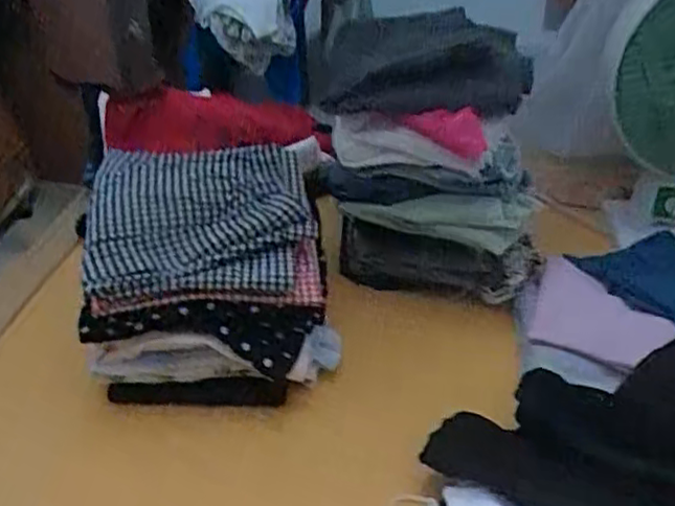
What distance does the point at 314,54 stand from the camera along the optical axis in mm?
1838

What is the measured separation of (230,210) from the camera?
72.9 cm

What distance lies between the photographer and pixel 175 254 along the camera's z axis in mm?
694

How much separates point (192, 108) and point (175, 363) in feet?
2.11

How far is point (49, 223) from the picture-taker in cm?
170.5

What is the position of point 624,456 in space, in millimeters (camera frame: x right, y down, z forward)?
(260, 184, 635)

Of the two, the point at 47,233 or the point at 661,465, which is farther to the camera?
the point at 47,233

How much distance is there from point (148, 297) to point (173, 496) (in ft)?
2.30

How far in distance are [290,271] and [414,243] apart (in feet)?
0.73

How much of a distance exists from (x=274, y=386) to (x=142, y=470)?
2.278 feet

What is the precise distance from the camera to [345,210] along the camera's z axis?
89.4cm

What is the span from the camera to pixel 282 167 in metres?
0.76

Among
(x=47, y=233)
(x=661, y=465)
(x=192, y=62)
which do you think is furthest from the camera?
(x=192, y=62)

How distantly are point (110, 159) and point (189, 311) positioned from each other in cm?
20.4

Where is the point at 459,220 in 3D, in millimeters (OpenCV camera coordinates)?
(144, -39, 823)

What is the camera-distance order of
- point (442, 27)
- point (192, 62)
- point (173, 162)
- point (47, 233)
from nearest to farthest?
point (173, 162) → point (442, 27) → point (47, 233) → point (192, 62)

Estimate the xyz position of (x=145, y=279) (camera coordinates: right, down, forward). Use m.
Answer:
(-0.185, 0.026, 0.676)

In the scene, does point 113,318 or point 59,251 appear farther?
point 59,251

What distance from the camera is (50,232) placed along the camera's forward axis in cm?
171.6

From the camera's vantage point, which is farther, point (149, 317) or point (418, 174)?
point (418, 174)

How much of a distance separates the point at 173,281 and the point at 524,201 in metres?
0.44

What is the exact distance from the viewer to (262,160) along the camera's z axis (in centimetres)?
75.7

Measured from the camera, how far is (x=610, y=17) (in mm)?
882
